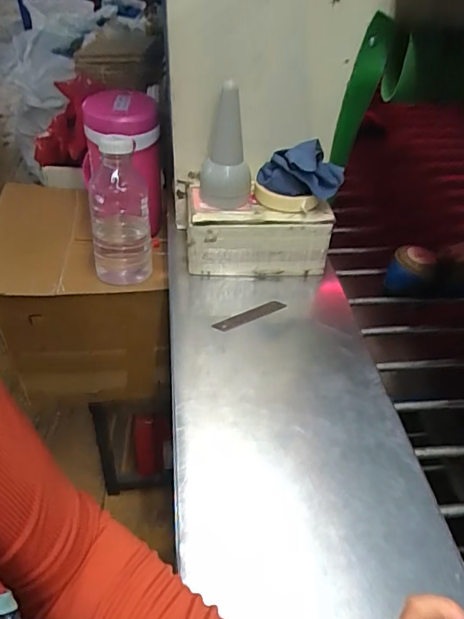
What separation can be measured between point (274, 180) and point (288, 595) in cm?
47.0

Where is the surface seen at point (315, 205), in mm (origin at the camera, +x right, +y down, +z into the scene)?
(112, -139, 643)

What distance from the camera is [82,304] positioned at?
77.3 cm

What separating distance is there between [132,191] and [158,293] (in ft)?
0.541

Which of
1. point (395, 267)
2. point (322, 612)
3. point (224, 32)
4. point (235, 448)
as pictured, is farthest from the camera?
point (395, 267)

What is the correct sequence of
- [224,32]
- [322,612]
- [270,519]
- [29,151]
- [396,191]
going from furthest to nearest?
[29,151] → [396,191] → [224,32] → [270,519] → [322,612]

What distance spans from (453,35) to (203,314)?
0.464 m

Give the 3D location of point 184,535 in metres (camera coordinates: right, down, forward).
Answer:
(-0.040, 0.191, 0.407)

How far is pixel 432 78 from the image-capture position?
62.9 cm

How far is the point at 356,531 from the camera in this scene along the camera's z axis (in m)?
0.414

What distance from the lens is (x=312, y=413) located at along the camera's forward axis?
505 mm

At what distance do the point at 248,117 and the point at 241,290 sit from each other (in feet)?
0.968

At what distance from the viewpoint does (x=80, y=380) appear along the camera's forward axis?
0.905 meters

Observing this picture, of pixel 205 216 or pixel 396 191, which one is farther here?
pixel 396 191

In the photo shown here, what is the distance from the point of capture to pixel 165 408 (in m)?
1.034

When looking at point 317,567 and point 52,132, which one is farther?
point 52,132

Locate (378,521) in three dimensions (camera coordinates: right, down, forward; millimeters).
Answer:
(128, 186, 422)

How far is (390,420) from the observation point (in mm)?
508

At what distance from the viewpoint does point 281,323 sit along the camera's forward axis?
2.290 feet

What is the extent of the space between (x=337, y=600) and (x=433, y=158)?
102.3 cm

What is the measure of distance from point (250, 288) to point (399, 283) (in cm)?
22.5

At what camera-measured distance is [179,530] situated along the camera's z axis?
41.3 centimetres
